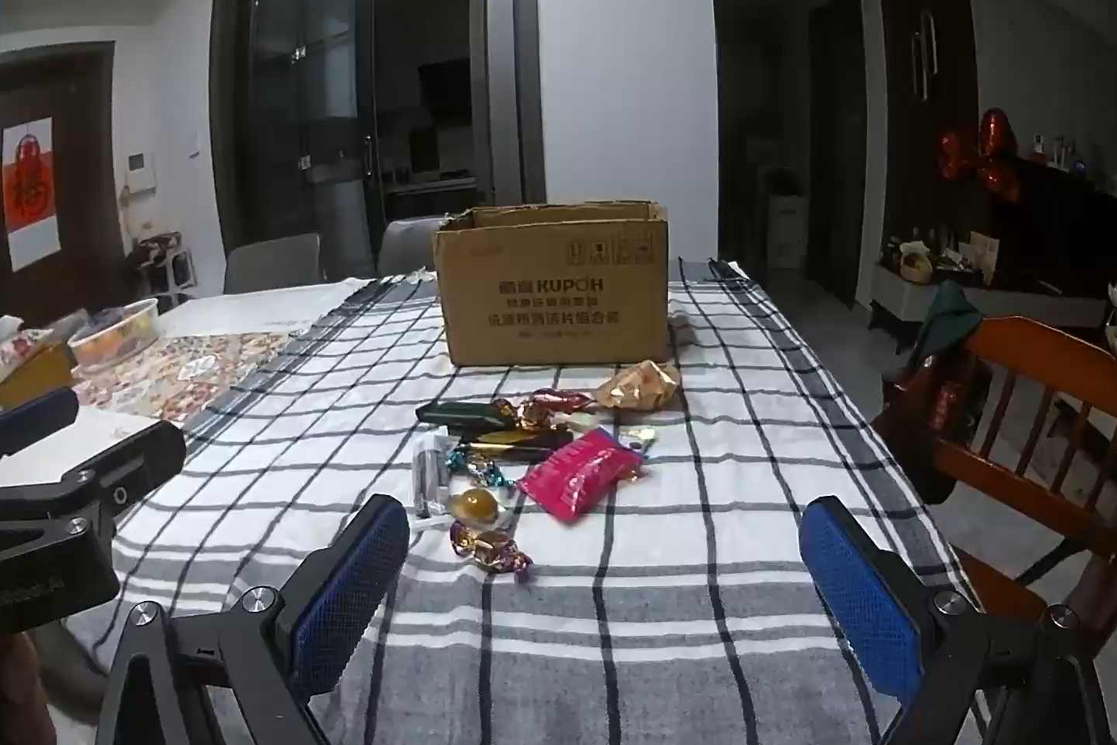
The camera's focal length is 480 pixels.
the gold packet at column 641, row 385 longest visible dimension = 68 millimetres
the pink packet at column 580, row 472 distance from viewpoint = 306 millimetres
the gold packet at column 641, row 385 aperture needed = 41 millimetres
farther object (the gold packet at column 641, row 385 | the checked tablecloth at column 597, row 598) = The gold packet
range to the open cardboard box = 461 millimetres
